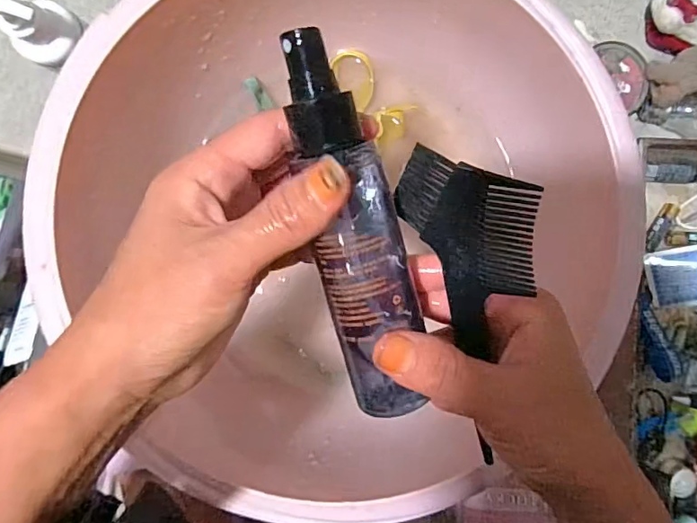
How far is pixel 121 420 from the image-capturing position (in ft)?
0.654

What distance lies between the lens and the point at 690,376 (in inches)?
17.88

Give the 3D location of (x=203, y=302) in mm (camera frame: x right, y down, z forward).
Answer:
(-46, 12, 177)

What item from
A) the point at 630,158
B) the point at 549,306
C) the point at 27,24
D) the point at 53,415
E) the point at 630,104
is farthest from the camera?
the point at 630,104

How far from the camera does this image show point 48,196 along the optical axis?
319 millimetres

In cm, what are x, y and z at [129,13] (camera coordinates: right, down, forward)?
(-12.8, -14.8, 30.9)

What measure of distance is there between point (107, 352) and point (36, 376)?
0.084 ft

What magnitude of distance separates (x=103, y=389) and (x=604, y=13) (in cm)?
49.4

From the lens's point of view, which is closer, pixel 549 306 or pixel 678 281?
pixel 549 306

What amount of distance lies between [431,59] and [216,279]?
31.5 cm

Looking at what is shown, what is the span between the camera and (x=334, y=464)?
0.372 metres

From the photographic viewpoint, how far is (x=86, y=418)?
0.189m

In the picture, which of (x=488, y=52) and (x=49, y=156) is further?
(x=488, y=52)

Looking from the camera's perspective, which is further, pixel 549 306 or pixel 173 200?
pixel 549 306

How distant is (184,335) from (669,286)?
442 millimetres

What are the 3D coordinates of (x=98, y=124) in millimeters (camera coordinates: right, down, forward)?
(-151, -86, 330)

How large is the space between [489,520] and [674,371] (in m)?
0.203

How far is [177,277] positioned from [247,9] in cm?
26.2

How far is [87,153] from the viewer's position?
33.1cm

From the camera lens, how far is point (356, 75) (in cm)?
43.4

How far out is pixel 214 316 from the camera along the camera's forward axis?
0.180m

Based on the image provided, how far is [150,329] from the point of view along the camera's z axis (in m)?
0.180

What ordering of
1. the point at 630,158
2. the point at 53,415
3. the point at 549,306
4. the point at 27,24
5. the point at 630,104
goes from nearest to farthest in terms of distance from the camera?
the point at 53,415
the point at 549,306
the point at 630,158
the point at 27,24
the point at 630,104
